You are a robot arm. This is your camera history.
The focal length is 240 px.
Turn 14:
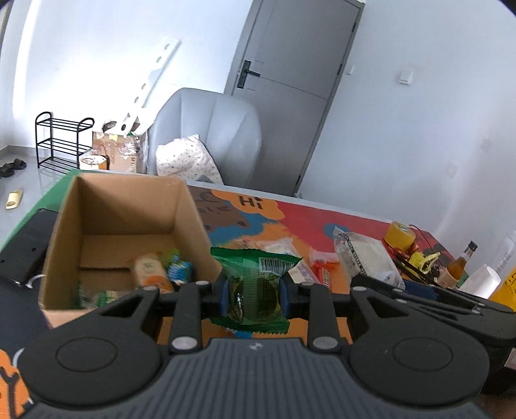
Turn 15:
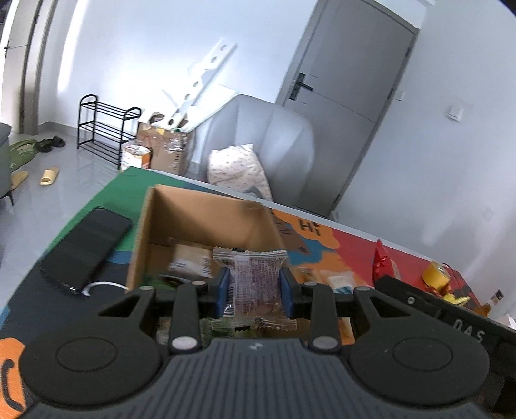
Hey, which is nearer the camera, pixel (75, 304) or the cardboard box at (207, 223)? pixel (75, 304)
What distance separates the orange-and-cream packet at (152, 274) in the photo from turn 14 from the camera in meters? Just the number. 0.241
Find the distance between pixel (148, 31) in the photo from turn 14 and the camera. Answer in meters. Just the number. 1.274
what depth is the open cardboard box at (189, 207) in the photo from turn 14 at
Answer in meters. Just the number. 0.280
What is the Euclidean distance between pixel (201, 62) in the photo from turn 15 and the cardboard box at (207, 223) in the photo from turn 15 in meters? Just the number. 1.679
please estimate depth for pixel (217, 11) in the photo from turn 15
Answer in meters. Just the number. 1.302
